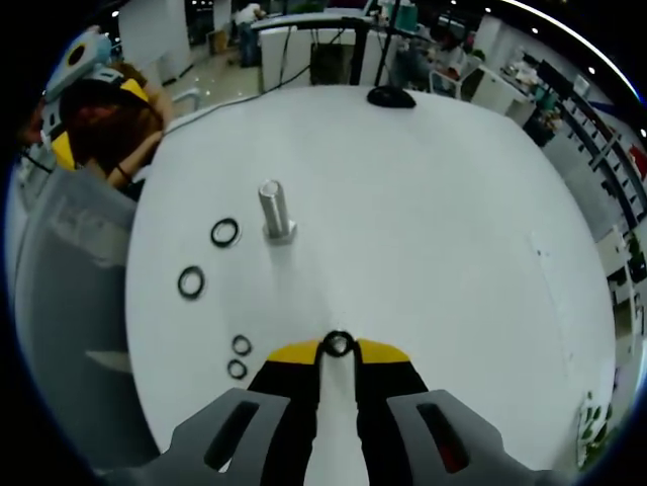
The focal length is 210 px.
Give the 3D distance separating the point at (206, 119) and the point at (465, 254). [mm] 478
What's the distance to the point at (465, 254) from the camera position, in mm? 218
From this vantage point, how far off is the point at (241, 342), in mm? 162
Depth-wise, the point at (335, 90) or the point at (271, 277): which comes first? point at (271, 277)
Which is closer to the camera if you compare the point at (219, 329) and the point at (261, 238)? point at (219, 329)
